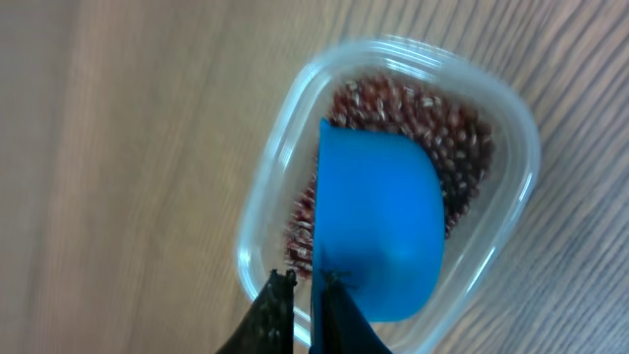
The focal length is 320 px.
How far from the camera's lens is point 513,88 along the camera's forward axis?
187 mm

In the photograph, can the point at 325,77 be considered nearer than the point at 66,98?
Yes

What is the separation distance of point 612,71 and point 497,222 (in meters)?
0.10

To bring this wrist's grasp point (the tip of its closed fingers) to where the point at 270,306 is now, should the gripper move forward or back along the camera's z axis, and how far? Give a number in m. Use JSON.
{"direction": "back", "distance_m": 0.024}

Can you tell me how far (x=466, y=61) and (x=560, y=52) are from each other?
48 mm

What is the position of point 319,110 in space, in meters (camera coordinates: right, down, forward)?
(0.004, -0.034, 0.171)

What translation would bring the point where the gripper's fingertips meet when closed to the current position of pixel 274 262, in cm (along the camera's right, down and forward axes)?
(-2.3, 1.9, 10.2)

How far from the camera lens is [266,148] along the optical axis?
251 millimetres

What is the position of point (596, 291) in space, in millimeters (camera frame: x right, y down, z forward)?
(168, 69, 186)

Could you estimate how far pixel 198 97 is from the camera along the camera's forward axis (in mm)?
269

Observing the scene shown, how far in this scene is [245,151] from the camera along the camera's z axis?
0.26 metres

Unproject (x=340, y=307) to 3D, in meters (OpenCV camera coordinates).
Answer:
(0.006, 0.030, 0.071)

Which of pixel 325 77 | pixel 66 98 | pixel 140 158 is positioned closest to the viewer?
pixel 325 77

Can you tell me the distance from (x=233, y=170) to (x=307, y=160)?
0.10m

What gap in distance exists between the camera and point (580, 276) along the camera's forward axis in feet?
0.62

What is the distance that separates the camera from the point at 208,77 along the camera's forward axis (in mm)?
262

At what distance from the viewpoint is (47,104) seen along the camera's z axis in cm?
32.5

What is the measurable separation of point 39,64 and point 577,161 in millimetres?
444

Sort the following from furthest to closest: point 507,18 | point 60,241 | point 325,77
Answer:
1. point 60,241
2. point 507,18
3. point 325,77

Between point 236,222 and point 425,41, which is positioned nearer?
point 425,41

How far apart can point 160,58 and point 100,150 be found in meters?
0.12

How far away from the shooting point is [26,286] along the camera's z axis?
0.39 metres

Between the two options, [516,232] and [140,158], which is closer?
[516,232]

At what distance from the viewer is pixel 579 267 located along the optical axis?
18.8 centimetres

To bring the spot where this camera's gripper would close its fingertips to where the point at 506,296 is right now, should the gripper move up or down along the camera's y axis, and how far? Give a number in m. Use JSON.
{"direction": "down", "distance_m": 0.043}

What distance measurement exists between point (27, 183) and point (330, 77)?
0.37 m

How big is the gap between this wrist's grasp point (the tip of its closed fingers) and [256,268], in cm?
9.8
